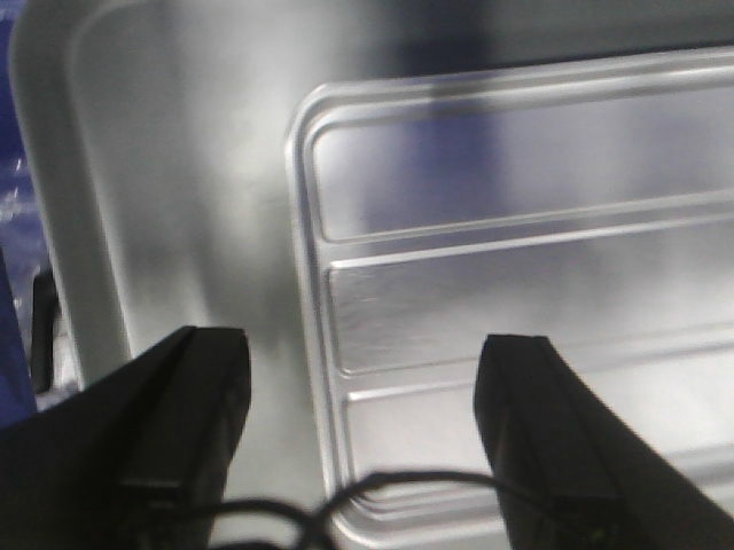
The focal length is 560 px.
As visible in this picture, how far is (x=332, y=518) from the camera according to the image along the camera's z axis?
175 millimetres

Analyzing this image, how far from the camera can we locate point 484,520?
7.01 inches

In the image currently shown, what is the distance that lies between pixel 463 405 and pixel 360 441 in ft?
0.111

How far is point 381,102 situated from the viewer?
15.8 cm

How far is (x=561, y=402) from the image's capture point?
0.091m

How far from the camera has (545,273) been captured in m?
0.170

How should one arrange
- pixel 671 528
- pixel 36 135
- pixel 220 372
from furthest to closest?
pixel 36 135 → pixel 220 372 → pixel 671 528

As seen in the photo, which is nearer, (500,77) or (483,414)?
(483,414)

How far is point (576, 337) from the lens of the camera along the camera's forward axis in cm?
17.5

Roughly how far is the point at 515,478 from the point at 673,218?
0.384 feet

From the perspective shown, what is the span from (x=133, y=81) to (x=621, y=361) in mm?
170

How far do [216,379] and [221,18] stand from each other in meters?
0.107

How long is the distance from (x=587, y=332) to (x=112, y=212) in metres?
0.147

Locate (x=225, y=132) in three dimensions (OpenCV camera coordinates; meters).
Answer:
(-0.037, -0.034, 0.164)

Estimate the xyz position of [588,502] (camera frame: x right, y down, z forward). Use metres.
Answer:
(0.030, 0.032, 0.072)

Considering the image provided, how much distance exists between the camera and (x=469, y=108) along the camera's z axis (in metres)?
0.163

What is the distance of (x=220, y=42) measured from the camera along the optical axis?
0.159m

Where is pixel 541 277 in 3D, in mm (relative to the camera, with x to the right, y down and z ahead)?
(57, 8, 171)

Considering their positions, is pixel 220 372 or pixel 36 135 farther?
pixel 36 135

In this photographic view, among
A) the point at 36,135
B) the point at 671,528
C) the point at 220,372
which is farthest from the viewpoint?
the point at 36,135

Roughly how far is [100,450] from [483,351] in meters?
0.071

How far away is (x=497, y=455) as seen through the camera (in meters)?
0.100

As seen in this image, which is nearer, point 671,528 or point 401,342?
point 671,528
